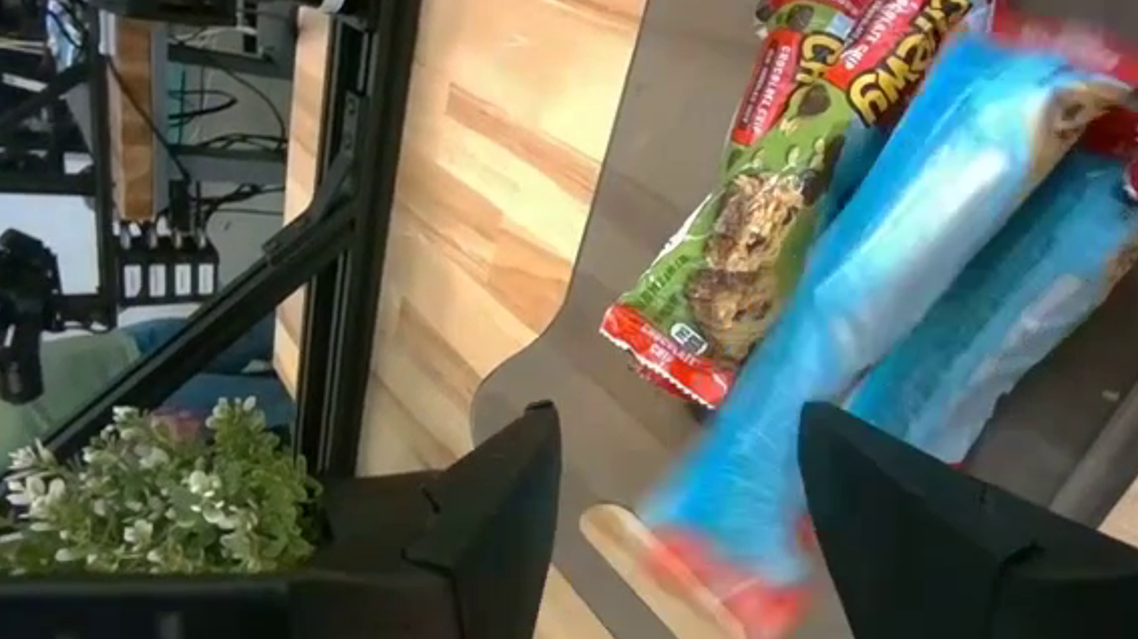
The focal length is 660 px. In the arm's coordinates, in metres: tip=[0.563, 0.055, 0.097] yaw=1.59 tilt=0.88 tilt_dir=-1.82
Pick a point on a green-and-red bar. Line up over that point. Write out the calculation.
Green-and-red bar: at (746, 250)
Spot straight below the gripper: (886, 377)
Gap right in the picture ≈ -0.033 m
Gap up in the picture ≈ 0.029 m
Picture right, in the arm's axes = (cos(yaw), sin(yaw)) = (cos(1.59), sin(1.59)) = (-0.019, 1.000)
Picture up, in the arm's axes = (-sin(yaw), cos(yaw)) = (-1.000, -0.019)
Move = gap right × picture right + gap up × picture up = -0.033 × (-0.019, 1.000) + 0.029 × (-1.000, -0.019) = (-0.028, -0.034) m
Goal = tip + move = (0.563, 0.055) + (-0.028, -0.034) = (0.535, 0.021) m
Distance to move = √((-0.028)² + (-0.034)²) = 0.044 m
Already lined up (within 0.02 m)? 0.044 ≥ 0.02, so no
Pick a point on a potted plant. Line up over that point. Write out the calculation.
Potted plant: at (155, 479)
Spot straight below the gripper: (886, 377)
Gap right in the picture ≈ -0.233 m
Gap up in the picture ≈ -0.065 m
Picture right, in the arm's axes = (cos(yaw), sin(yaw)) = (cos(1.59), sin(1.59)) = (-0.019, 1.000)
Picture up, in the arm's axes = (-sin(yaw), cos(yaw)) = (-1.000, -0.019)
Move = gap right × picture right + gap up × picture up = -0.233 × (-0.019, 1.000) + (-0.065) × (-1.000, -0.019) = (0.069, -0.232) m
Goal = tip + move = (0.563, 0.055) + (0.069, -0.232) = (0.632, -0.177) m
Distance to move = √(0.069² + (-0.232)²) = 0.242 m
Already lined up (within 0.02 m)? 0.242 ≥ 0.02, so no
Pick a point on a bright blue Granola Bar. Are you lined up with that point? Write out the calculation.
Bright blue Granola Bar: at (899, 288)
Spot straight below the gripper: (886, 377)
Gap right in the picture ≈ 0.004 m
Gap up in the picture ≈ 0.021 m
Picture right, in the arm's axes = (cos(yaw), sin(yaw)) = (cos(1.59), sin(1.59)) = (-0.019, 1.000)
Picture up, in the arm's axes = (-sin(yaw), cos(yaw)) = (-1.000, -0.019)
Move = gap right × picture right + gap up × picture up = 0.004 × (-0.019, 1.000) + 0.021 × (-1.000, -0.019) = (-0.021, 0.004) m
Goal = tip + move = (0.563, 0.055) + (-0.021, 0.004) = (0.542, 0.059) m
Distance to move = √((-0.021)² + 0.004²) = 0.021 m
Lined up (within 0.02 m)? 0.021 ≥ 0.02, so no
